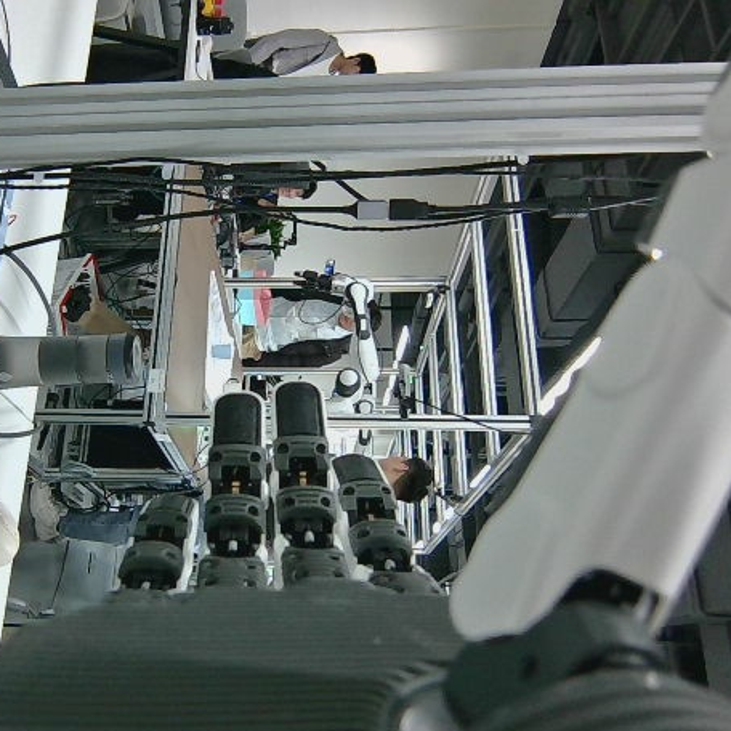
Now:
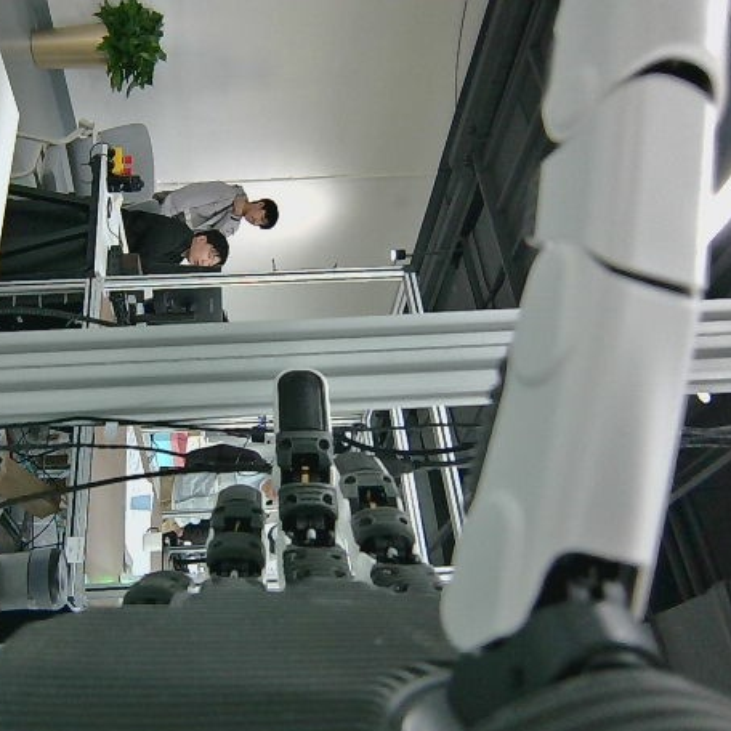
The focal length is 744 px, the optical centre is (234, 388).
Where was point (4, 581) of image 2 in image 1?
[86, 358]
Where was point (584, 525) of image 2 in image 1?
moved
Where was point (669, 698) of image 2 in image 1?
on the gripper
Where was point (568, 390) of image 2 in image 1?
moved
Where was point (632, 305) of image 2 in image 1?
moved
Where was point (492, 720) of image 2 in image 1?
on the gripper
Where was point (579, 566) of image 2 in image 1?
on the gripper
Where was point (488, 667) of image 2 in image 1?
on the gripper
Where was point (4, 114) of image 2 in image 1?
out of view
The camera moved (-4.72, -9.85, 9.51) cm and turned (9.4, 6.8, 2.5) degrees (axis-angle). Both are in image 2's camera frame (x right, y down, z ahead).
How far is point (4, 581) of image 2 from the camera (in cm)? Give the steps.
In image 1: (86, 358)
Lens distortion: small
Corrected for the turn = (86, 358) rotated by (-9.4, -6.8, -2.5) degrees = (-9, 490)
Parallax in y = 490 - 581 = -91 px
Pixels from centre = 490 - 388 = 102 px
Depth = (focal length · move down - pixels from centre · move ahead) / parallax = (744 · (-9.85) - 102 · 9.51) / (-91) = (-7328.4 - 970.02) / (-91) = -8298.42 / (-91) = 91.2 cm
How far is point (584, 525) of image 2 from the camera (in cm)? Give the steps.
In image 1: it moved, so can't triangulate
Depth by eye ≈ 8.5 cm
